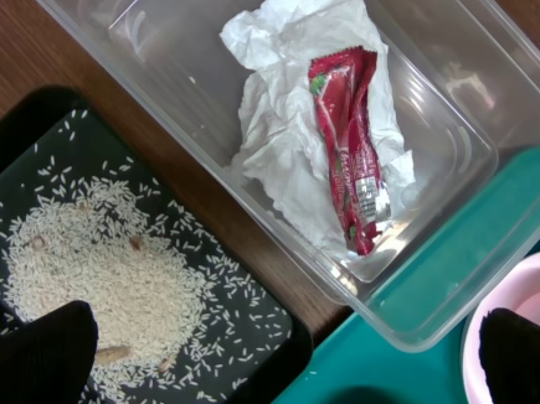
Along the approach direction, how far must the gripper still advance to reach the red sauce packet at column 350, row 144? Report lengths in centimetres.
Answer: 18.3 cm.
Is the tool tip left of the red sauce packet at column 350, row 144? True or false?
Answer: True.
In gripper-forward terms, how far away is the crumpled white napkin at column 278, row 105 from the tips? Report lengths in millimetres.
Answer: 202 mm.
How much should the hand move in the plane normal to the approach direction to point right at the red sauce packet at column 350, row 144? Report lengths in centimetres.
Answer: 4.1 cm to the right and 2.4 cm down.
